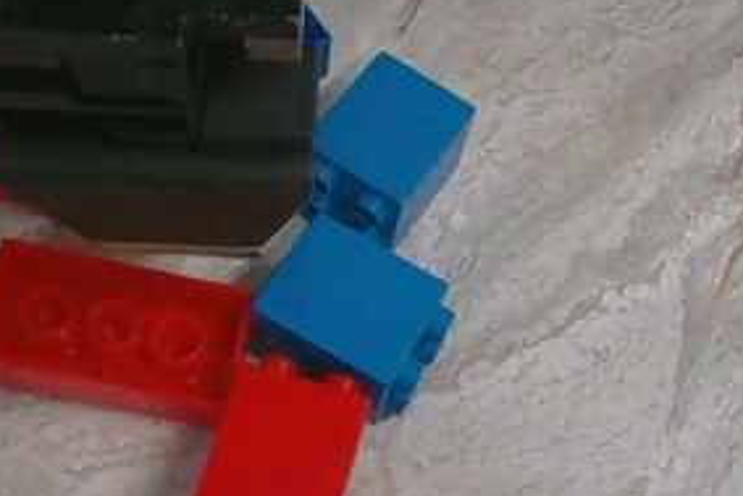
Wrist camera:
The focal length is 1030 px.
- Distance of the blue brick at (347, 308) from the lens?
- Depth: 25.1cm.
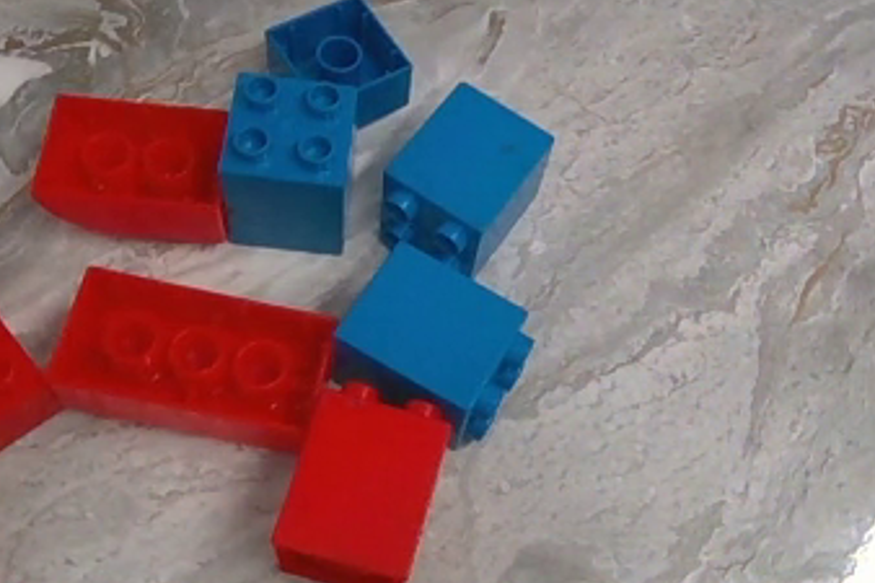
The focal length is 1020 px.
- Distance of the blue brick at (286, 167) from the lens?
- Depth: 25.7cm.
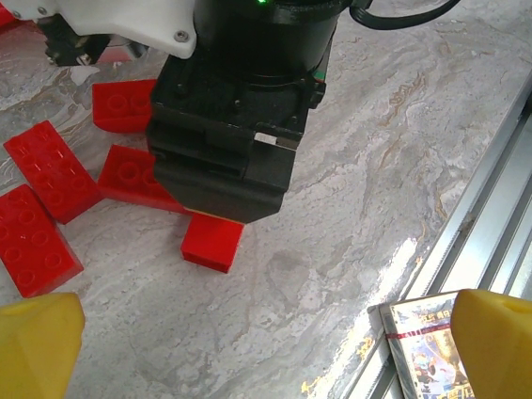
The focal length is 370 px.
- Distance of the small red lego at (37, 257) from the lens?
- Depth: 21.4cm.
